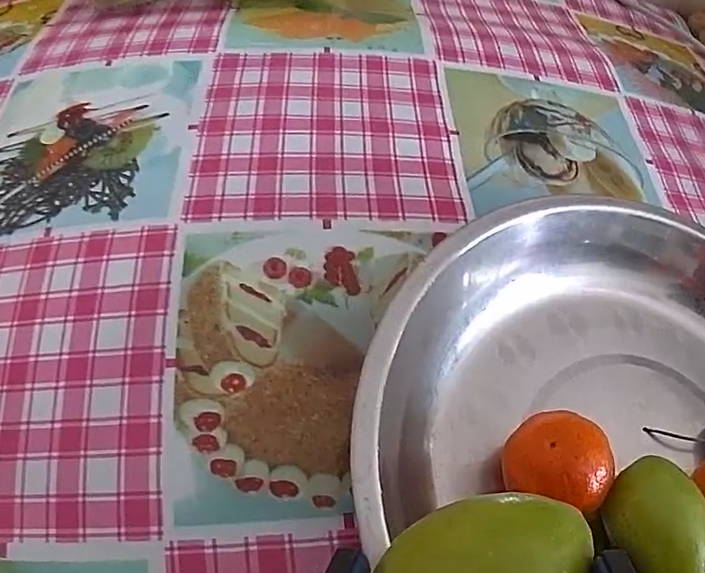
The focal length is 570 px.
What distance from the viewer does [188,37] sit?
0.299m

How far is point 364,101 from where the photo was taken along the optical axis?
0.919 feet

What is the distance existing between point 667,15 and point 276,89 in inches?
14.76

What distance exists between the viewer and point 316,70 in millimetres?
291

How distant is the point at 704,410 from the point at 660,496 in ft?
0.257

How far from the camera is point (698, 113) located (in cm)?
33.2

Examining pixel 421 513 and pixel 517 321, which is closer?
pixel 421 513

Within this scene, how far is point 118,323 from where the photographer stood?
0.656ft

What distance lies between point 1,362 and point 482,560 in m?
0.187

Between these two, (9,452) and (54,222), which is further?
(54,222)

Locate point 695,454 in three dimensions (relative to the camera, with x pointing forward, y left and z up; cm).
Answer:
(19.1, -13.6, -6.4)

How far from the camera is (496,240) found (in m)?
0.201

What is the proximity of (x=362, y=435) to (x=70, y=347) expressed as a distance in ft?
0.386

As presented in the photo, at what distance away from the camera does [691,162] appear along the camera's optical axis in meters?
0.299

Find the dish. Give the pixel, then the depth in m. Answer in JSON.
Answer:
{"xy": [425, 313], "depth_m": 0.181}

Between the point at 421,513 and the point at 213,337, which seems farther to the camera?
the point at 213,337

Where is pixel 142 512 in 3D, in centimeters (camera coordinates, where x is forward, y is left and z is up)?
(16.4, 7.0, -6.7)

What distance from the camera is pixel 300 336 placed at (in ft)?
0.669
